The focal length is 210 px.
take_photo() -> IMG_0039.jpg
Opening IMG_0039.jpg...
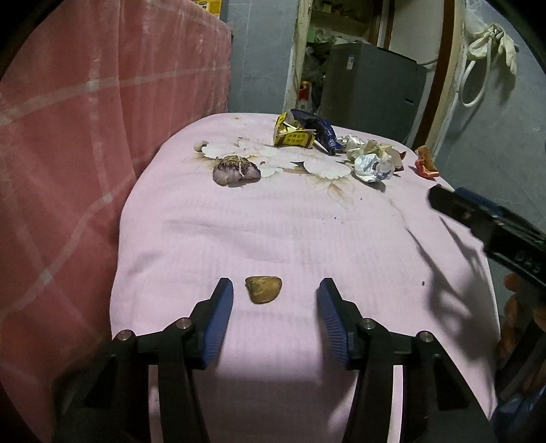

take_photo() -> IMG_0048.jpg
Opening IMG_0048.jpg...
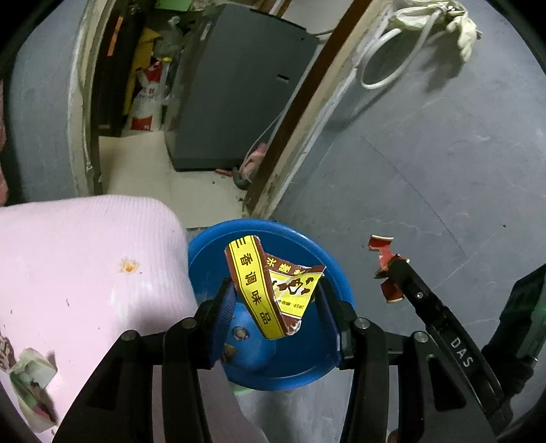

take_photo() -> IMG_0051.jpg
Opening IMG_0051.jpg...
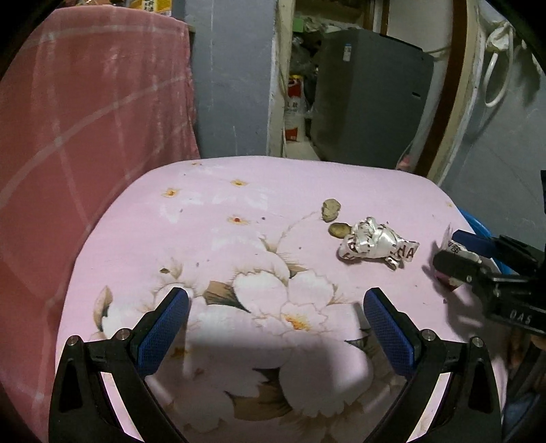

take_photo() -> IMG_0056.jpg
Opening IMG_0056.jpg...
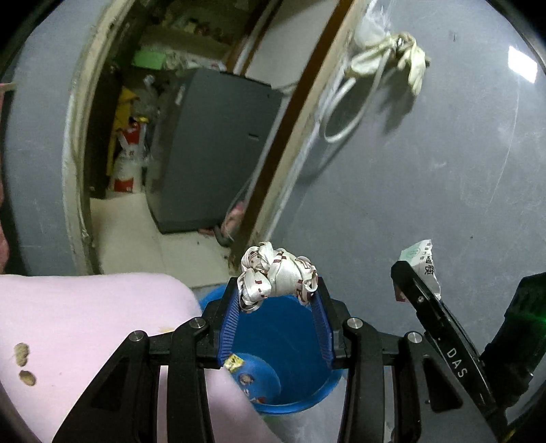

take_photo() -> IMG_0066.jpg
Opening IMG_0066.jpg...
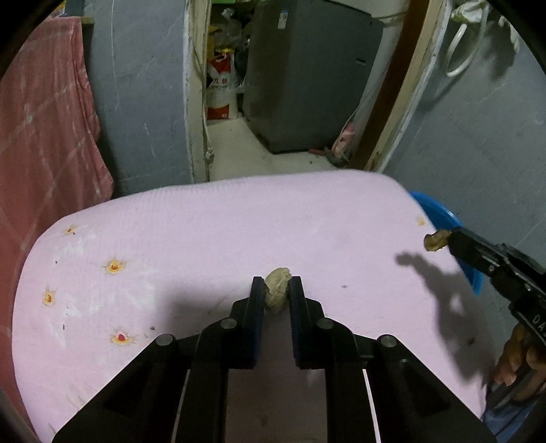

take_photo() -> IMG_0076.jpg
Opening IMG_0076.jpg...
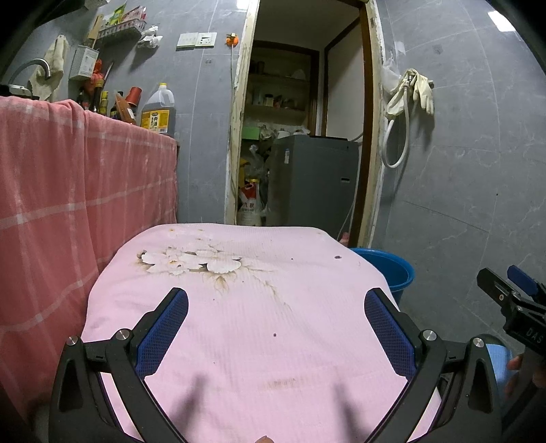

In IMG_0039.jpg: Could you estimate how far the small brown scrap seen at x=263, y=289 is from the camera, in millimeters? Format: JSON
{"value_mm": 117}
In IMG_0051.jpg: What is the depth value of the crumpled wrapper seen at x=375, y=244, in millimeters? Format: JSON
{"value_mm": 143}
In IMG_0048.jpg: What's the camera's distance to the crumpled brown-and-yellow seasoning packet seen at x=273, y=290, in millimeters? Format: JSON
{"value_mm": 108}
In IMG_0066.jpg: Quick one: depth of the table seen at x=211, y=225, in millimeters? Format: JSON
{"value_mm": 150}
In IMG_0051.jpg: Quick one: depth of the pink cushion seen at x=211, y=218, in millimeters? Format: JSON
{"value_mm": 171}
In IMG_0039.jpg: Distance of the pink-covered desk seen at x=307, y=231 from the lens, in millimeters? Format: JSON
{"value_mm": 148}
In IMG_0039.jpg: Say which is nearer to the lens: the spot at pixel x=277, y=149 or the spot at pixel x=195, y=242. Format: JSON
{"value": "spot at pixel x=195, y=242"}
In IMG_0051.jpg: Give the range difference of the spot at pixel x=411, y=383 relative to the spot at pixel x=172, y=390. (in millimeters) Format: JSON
{"value_mm": -37}
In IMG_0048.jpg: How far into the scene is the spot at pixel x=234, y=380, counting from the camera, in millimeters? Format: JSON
{"value_mm": 179}
